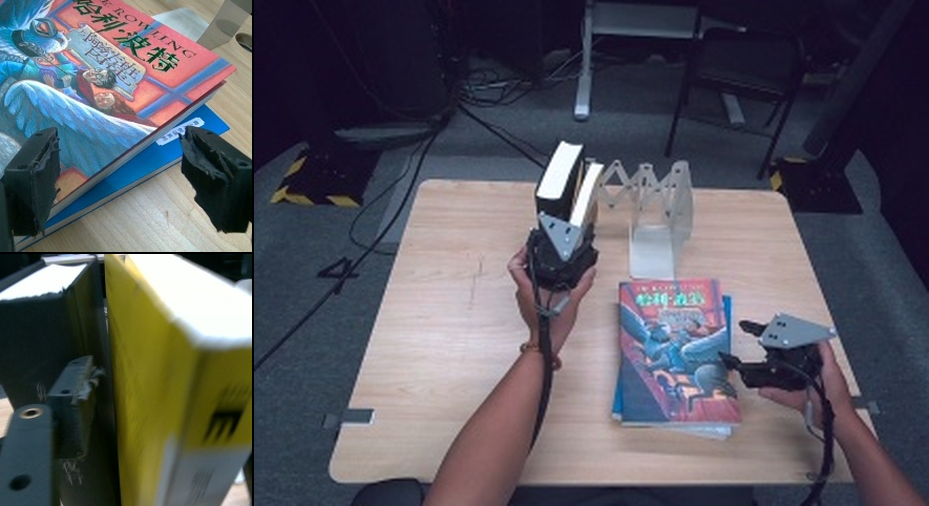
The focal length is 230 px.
The Euclidean distance from the spot at 103,200 to the red cover at 37,88 measures 7.7 centimetres.
The red cover at 37,88 is at a depth of 13.1 centimetres.
Relative to the spot at 38,132, the spot at 203,24 is further back by 25.0 centimetres.
The spot at 38,59 and the spot at 214,31 sit about 20.3 centimetres from each other.
From the viewpoint of this photo, the spot at 65,157 is 10.9 centimetres away.
Seen from the camera, the spot at 103,200 lies at a depth of 13.3 centimetres.
